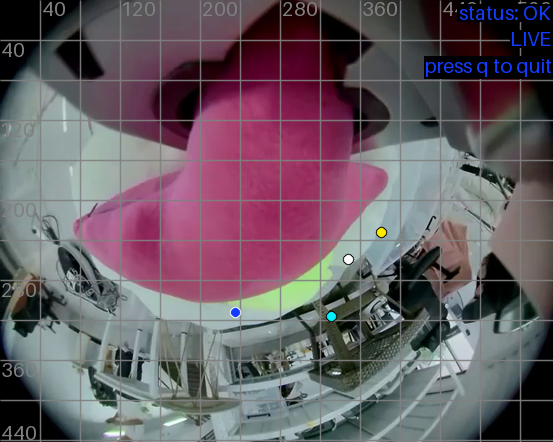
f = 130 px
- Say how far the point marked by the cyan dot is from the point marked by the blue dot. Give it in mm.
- 483 mm.
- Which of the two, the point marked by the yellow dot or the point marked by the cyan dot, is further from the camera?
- The point marked by the cyan dot.
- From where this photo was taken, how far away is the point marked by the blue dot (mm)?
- 463 mm.
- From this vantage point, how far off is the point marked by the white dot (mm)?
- 475 mm.
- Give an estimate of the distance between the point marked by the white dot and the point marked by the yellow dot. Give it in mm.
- 166 mm.
